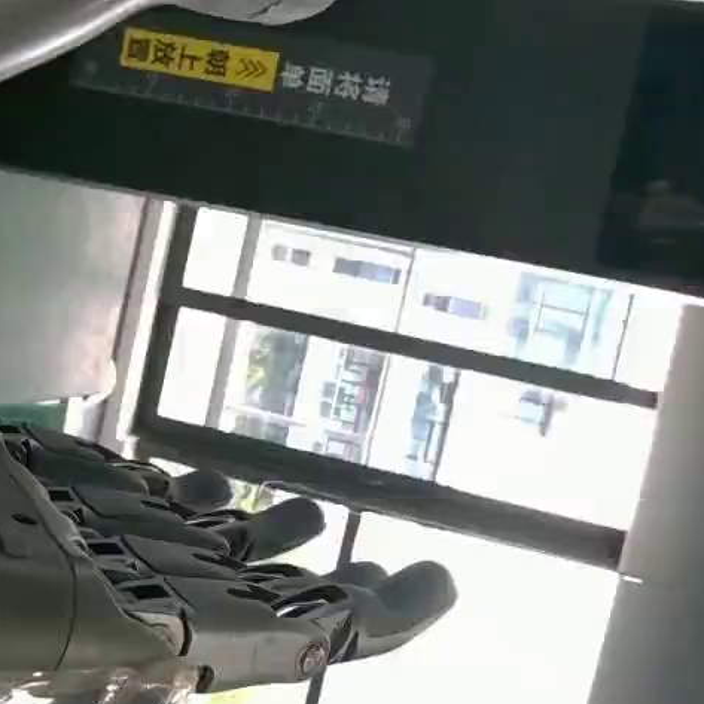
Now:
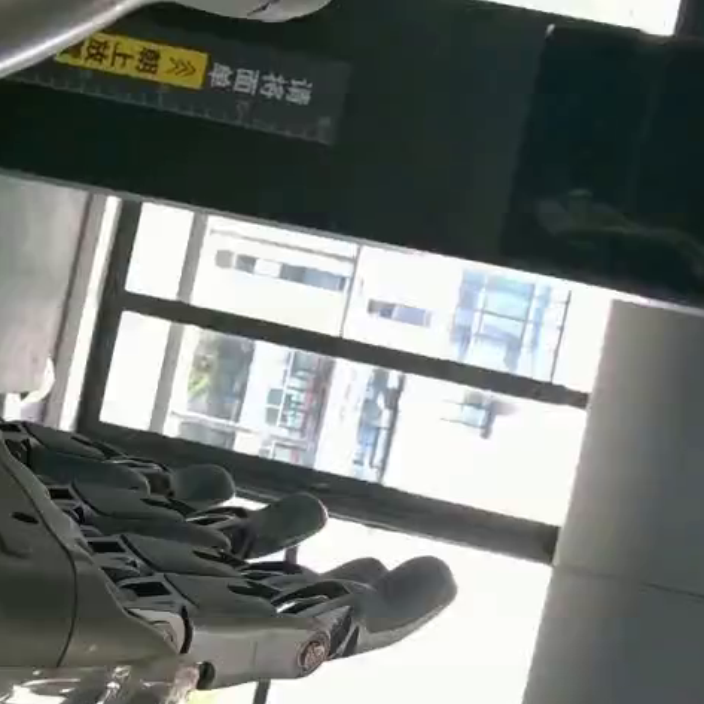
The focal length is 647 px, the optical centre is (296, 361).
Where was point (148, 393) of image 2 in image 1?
[204, 388]
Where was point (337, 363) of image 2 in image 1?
[391, 358]
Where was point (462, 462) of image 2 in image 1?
[519, 460]
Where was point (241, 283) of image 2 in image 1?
[297, 277]
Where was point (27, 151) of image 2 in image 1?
[93, 158]
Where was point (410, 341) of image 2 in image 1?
[466, 336]
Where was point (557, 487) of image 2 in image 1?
[623, 490]
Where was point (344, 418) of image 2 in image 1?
[398, 413]
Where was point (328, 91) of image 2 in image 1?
[407, 91]
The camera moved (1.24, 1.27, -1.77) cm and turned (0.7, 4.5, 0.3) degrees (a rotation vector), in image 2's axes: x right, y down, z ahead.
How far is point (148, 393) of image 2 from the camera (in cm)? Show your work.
Same point in image 1: (204, 388)
Lens distortion: small
With the camera's turn undone = (204, 388) rotated by (-0.7, -4.5, -0.3) degrees = (152, 397)
Shift in x = 152 - 148 = 4 px, too small to triangulate
Depth by eye ≈ 230.5 cm
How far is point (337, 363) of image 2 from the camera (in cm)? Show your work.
Same point in image 1: (391, 358)
Lens distortion: small
With the camera's turn undone = (391, 358) rotated by (-0.7, -4.5, -0.3) degrees = (340, 366)
Shift in x = 340 - 337 = 3 px, too small to triangulate
Depth by eye ≈ 225.5 cm
